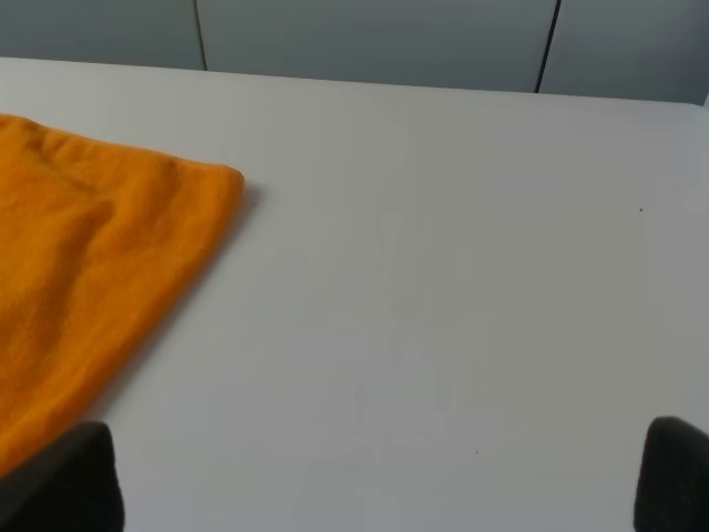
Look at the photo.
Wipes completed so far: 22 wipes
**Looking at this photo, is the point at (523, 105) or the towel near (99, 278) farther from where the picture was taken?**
point at (523, 105)

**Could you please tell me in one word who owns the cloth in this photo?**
Unknown

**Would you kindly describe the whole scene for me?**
A piece of soft orange cloth lies on the left side of a smooth, pale surface that is otherwise almost empty. Grey panels separated by dark vertical gaps run along the top of the view, and two dark gripper fingertips show at the lower corners.

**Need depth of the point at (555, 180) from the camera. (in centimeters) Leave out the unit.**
54.0

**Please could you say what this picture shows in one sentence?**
The picture shows an orange cloth on a mostly bare, whitish surface, with the dark tips of a gripper visible at the bottom corners.

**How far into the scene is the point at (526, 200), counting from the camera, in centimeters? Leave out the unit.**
52.2

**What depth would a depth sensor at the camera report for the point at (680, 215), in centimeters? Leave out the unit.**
52.4

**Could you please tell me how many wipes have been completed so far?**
So far, 22 wipes have been completed.

